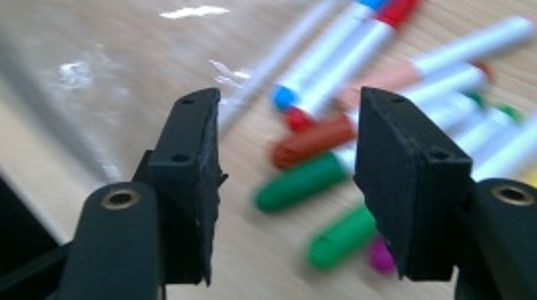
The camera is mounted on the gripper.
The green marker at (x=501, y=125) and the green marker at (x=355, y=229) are 0.096 meters apart.
